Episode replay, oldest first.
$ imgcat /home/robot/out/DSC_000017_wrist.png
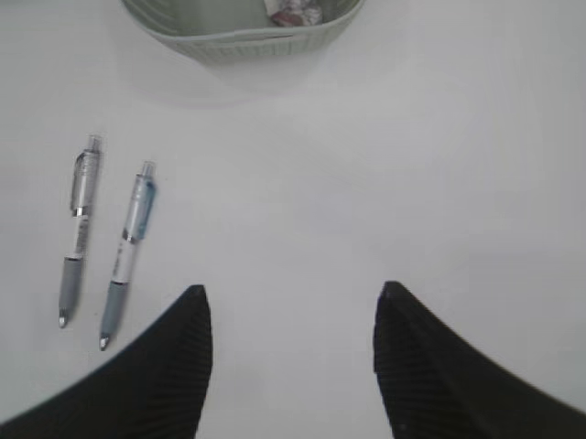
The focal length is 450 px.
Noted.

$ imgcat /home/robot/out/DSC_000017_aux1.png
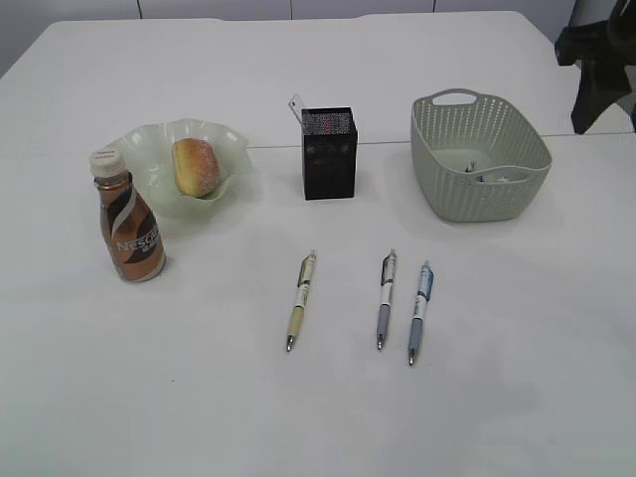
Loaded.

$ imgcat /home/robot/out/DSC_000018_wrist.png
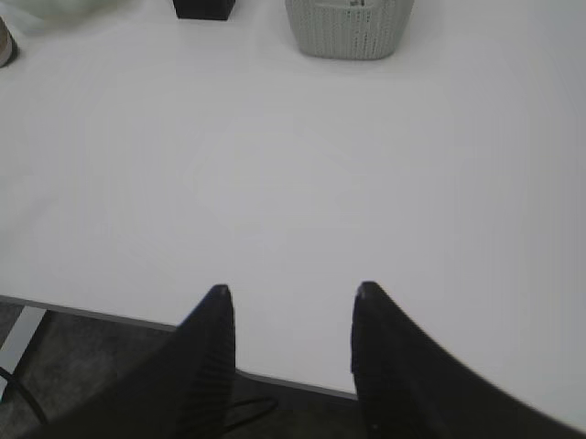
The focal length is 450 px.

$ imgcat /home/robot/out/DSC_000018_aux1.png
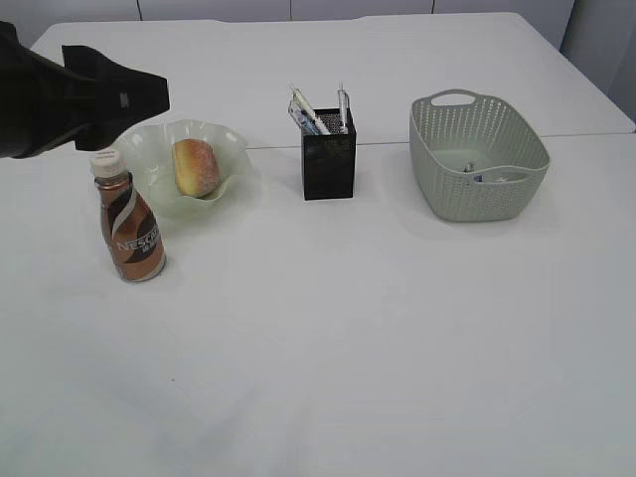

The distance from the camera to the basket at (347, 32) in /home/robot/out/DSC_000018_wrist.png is 51.1 centimeters.
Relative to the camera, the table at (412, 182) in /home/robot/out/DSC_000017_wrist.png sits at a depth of 35.0 centimeters.
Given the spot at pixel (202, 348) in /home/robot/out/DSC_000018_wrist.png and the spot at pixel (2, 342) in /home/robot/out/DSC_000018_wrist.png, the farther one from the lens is the spot at pixel (2, 342) in /home/robot/out/DSC_000018_wrist.png.
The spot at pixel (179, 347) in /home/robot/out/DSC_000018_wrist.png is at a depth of 8.6 centimeters.
